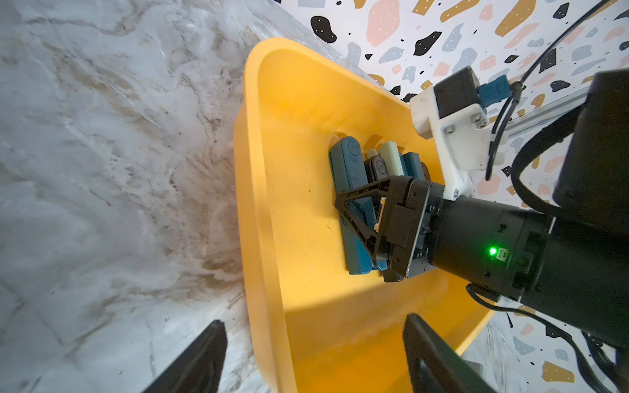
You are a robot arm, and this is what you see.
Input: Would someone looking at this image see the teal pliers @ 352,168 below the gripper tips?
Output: no
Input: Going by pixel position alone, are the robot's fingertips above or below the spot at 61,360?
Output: above
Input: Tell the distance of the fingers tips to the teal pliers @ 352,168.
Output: ~6.9 in
